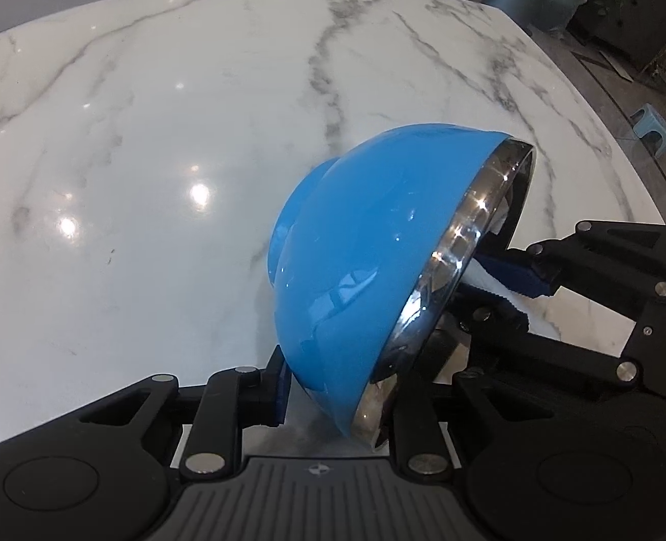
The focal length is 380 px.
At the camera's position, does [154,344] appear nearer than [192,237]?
Yes

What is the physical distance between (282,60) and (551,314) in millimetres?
285

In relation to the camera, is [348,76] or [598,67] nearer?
[348,76]

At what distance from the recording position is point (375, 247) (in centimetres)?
8.7

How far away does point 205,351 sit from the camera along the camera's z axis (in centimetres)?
17.5

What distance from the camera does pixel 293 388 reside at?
17.9 cm

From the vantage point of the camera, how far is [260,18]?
0.30 meters

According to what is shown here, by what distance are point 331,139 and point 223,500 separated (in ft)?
0.78

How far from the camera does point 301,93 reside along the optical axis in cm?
26.3

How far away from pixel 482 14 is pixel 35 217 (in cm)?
59.3

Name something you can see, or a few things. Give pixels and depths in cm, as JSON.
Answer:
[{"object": "marble table", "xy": [107, 128], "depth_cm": 21.1}]

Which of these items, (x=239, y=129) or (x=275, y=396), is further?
(x=239, y=129)

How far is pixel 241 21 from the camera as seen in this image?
0.29m

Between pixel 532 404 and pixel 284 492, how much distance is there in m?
0.06

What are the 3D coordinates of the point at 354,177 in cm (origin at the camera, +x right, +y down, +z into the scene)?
(0.6, -2.4, 9.8)

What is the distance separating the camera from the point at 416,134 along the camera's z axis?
99mm

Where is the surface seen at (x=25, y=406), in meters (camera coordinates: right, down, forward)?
(-0.155, 0.071, 0.136)

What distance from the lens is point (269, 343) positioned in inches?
7.26
